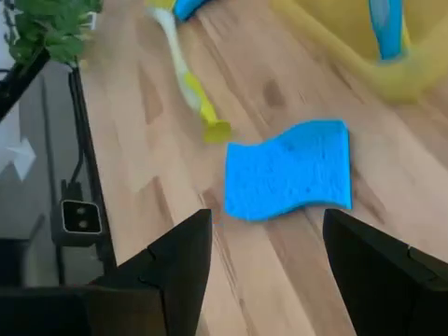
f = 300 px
Side to side, the width of the blue sponge @ column 289, row 170 is about 6.4 cm.
